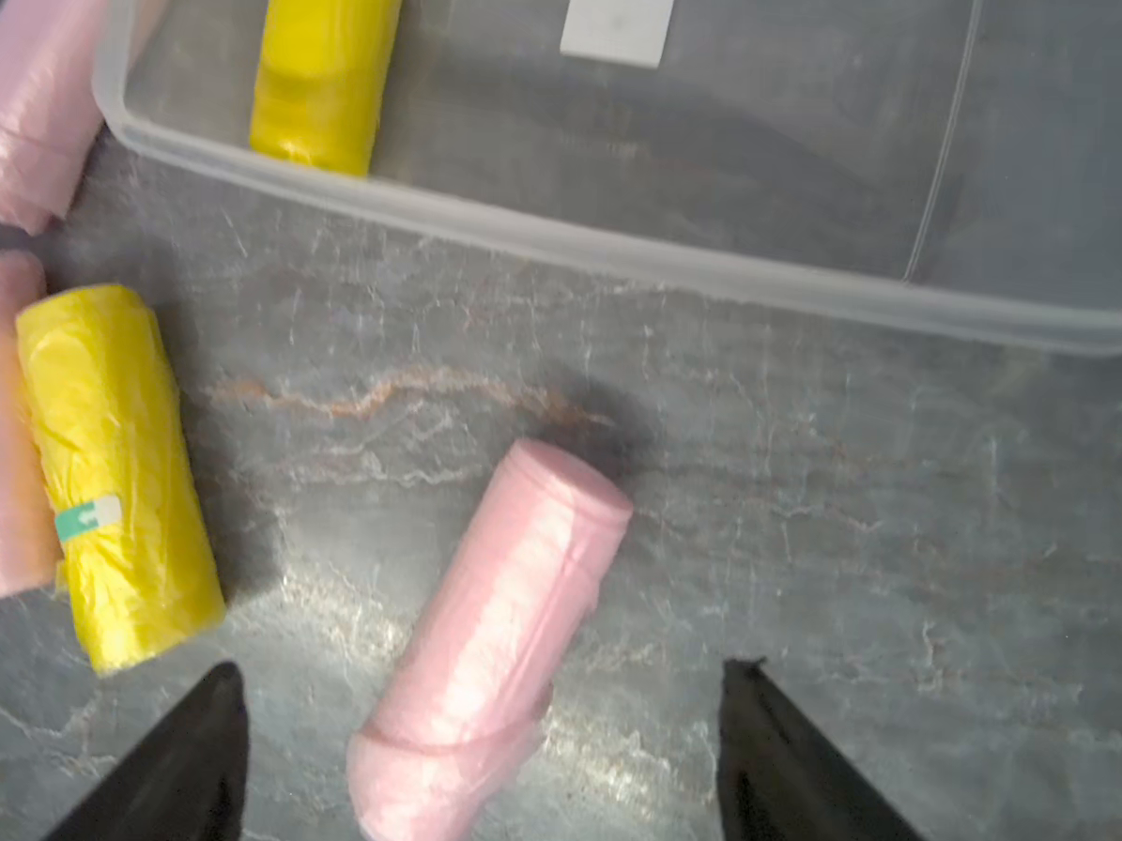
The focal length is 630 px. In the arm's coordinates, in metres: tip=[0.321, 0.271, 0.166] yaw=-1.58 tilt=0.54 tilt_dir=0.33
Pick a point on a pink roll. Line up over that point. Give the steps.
Pink roll: pixel (449, 738)
Going straight down, the gripper lands at: (542, 532)
Offset right in the picture ≈ -0.030 m
Offset up in the picture ≈ -0.063 m
Picture right, in the arm's axes = (cos(yaw), sin(yaw)) = (cos(-1.58), sin(-1.58)) = (-0.009, -1.000)
Picture up, in the arm's axes = (-sin(yaw), cos(yaw)) = (1.000, -0.009)
Move = offset right × picture right + offset up × picture up = -0.030 × (-0.009, -1.000) + (-0.063) × (1.000, -0.009) = (-0.063, 0.031) m
Goal = tip + move = (0.321, 0.271) + (-0.063, 0.031) = (0.258, 0.302) m
Distance to move = √((-0.063)² + 0.031²) = 0.070 m
Lined up already (within 0.02 m)? 0.070 ≥ 0.02, so no
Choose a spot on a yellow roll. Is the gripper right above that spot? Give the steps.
Yellow roll: pixel (143, 581)
Going straight down, the gripper lands at: (542, 532)
Offset right in the picture ≈ -0.152 m
Offset up in the picture ≈ -0.026 m
Picture right, in the arm's axes = (cos(yaw), sin(yaw)) = (cos(-1.58), sin(-1.58)) = (-0.009, -1.000)
Picture up, in the arm's axes = (-sin(yaw), cos(yaw)) = (1.000, -0.009)
Move = offset right × picture right + offset up × picture up = -0.152 × (-0.009, -1.000) + (-0.026) × (1.000, -0.009) = (-0.025, 0.152) m
Goal = tip + move = (0.321, 0.271) + (-0.025, 0.152) = (0.296, 0.423) m
Distance to move = √((-0.025)² + 0.152²) = 0.154 m
Lined up (within 0.02 m)? 0.154 ≥ 0.02, so no
